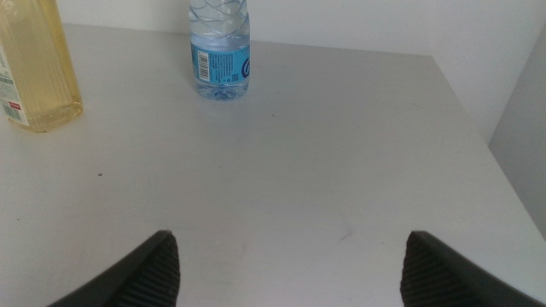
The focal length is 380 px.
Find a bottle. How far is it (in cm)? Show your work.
Position in the image: (218, 16)
Endpoints: (191, 50), (249, 50)
Apparent size = 249 − 191 = 58 px
Physical size ≈ 6.5 cm
Depth = focal length × physical size / apparent size = 380 × 6.5 / 58 = 42.6 cm
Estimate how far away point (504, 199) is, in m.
0.344
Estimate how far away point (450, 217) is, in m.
0.320
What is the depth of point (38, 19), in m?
0.343
